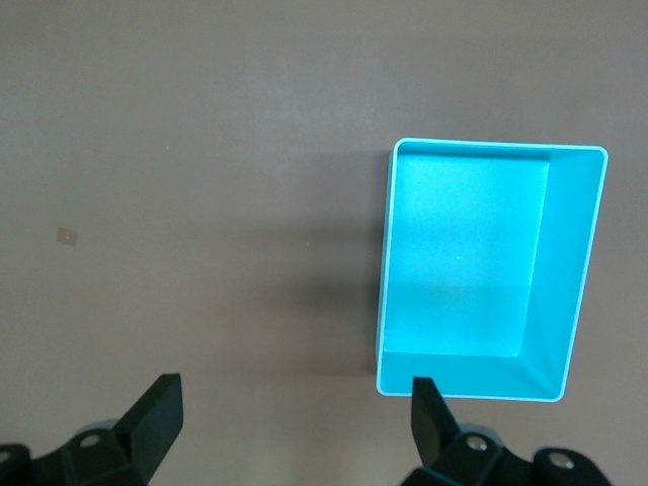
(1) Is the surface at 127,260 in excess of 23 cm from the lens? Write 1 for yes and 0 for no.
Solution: 1
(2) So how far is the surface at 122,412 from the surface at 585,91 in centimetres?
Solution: 83.0
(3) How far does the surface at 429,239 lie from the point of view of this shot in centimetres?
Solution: 55.7
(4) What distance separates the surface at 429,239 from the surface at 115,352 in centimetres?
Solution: 50.6
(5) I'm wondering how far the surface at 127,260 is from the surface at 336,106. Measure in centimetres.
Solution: 37.4
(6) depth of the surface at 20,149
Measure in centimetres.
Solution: 54.3
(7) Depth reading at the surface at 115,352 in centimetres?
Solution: 60.3
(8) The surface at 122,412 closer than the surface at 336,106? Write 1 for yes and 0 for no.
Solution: 0
